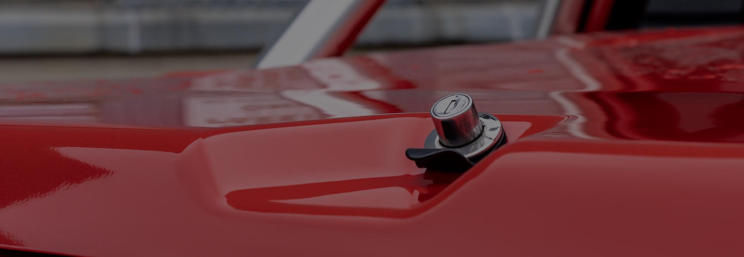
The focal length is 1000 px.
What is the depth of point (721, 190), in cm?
51.2
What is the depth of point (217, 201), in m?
0.608
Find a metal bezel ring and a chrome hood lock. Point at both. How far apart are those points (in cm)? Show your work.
Metal bezel ring: pixel (477, 144), depth ≈ 62.0 cm
Chrome hood lock: pixel (457, 135), depth ≈ 62.0 cm
Offset in the image plane ≈ 1.3 cm
Depth offset = 62.0 − 62.0 = 0.0 cm
Distance = √(offset in the image plane² + depth offset²) = √(1.3² + 0.0²) = 1.3 cm
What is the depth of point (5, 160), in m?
0.661
